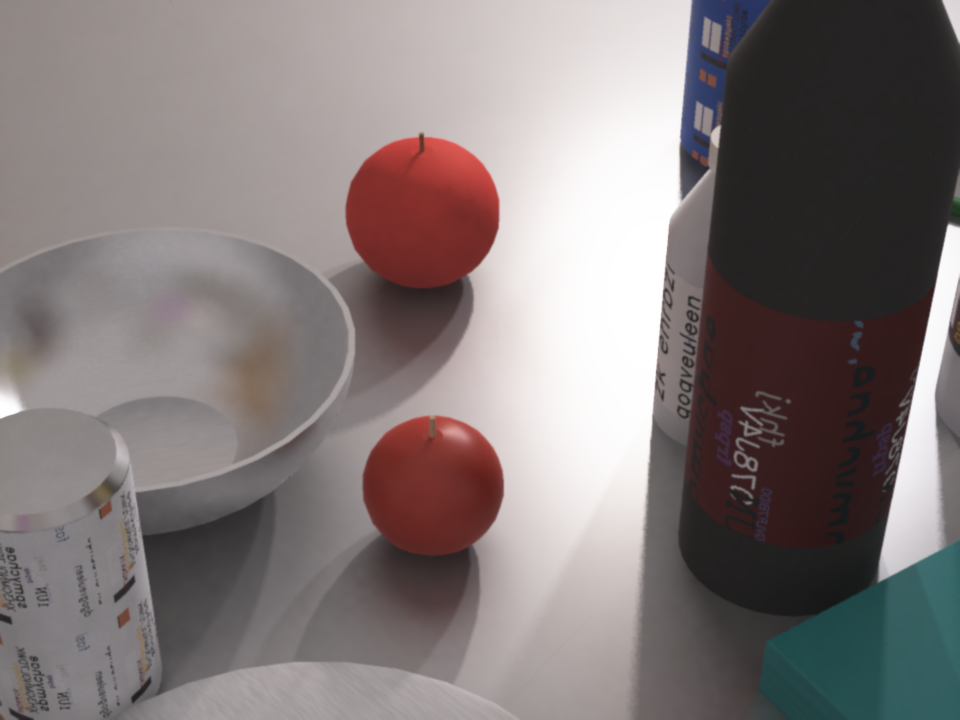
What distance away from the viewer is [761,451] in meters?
0.694

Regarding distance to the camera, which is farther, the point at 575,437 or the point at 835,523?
the point at 575,437

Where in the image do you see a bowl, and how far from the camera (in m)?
(181, 359), 0.862 m

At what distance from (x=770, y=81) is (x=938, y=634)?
23.5 cm

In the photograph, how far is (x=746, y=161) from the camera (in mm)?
631

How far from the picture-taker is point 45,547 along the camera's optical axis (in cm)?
61.8

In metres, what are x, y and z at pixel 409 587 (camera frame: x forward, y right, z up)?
(0.756, -0.030, -0.097)

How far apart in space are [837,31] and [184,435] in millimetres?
376

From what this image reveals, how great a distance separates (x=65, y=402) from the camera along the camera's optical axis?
0.840 metres

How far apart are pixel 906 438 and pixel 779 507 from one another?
153 millimetres

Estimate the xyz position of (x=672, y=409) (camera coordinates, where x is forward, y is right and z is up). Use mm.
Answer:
(824, 90, -23)

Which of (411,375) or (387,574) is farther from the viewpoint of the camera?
(411,375)

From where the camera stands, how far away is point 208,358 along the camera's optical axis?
86.0 centimetres

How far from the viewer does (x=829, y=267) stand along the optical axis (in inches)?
24.96

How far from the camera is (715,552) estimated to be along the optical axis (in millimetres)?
741

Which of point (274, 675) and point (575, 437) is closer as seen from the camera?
point (274, 675)

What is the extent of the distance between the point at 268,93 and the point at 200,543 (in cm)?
39.6

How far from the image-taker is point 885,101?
0.599 m
